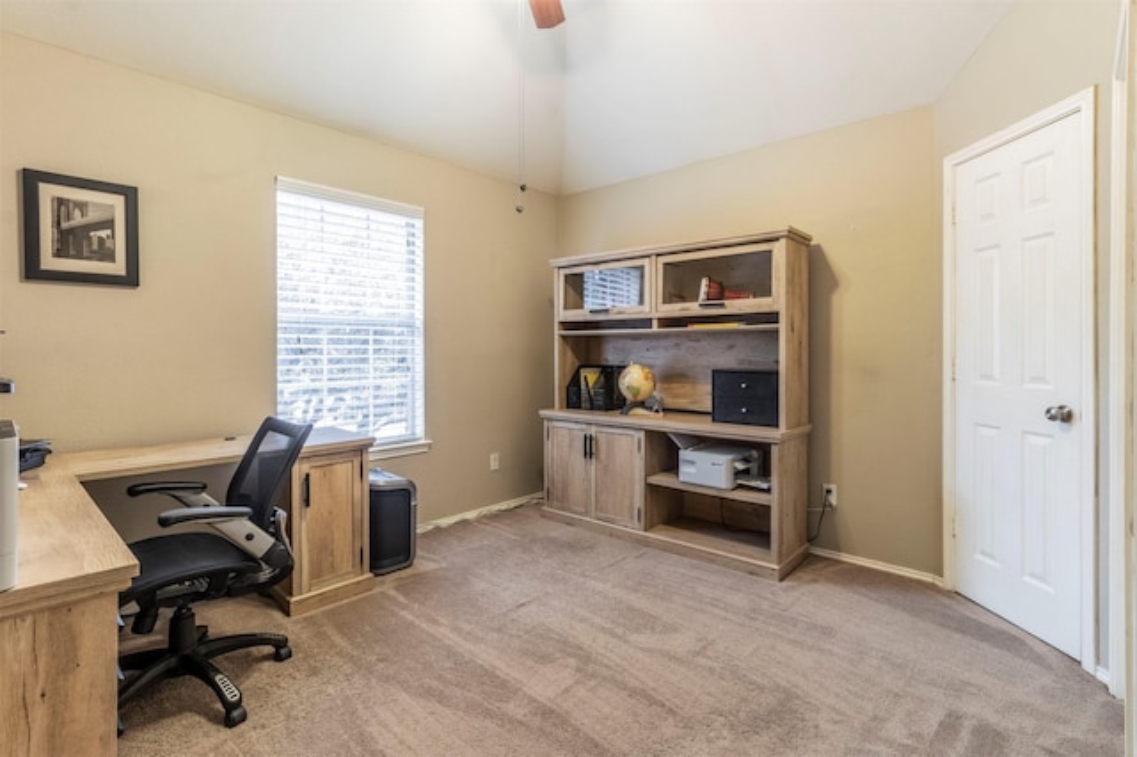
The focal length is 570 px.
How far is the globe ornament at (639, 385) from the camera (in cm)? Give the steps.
Opposite edges: (628, 364), (628, 412)
Real span ≈ 32.6 cm
Apparent span = 412 - 364 = 48 px
Depth = focal length · real span / apparent span = 570 · 32.6 / 48 = 387.1 cm
